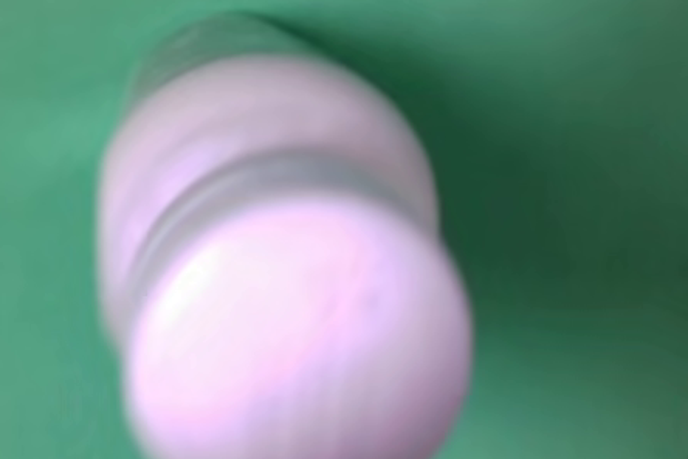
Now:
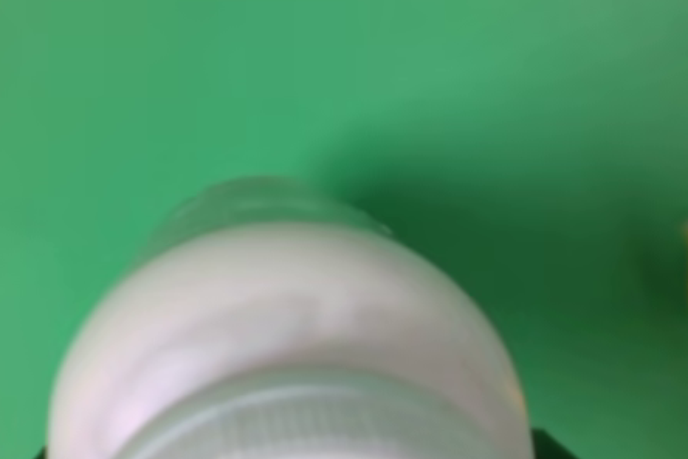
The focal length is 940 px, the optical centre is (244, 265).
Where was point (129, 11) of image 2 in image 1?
out of view
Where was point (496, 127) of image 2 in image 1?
[651, 52]
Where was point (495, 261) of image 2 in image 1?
[613, 213]
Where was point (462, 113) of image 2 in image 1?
[614, 28]
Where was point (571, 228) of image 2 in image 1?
out of view
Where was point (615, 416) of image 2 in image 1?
out of view
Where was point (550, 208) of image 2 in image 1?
out of view
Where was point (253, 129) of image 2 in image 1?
[356, 13]
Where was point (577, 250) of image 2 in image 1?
out of view
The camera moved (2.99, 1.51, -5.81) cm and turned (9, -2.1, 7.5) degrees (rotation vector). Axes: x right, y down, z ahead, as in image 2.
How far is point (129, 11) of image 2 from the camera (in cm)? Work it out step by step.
Same point in image 1: out of view, so can't triangulate
Depth ≈ 30.8 cm
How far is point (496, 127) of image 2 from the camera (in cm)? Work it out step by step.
Same point in image 1: (651, 52)
Lens distortion: small
With the camera's turn undone = (651, 52) rotated by (-9, 2.1, -7.5) degrees = (659, 148)
Parallax in x = 659 - 496 = 163 px
Pixels from centre = 659 - 244 = 415 px
Depth = (focal length * move right - pixels from centre * move ahead) / parallax = (940 * 2.99 - 415 * (-5.81)) / 163 = (2810.6 - (-2411.15)) / 163 = 5221.75 / 163 = 32.0 cm
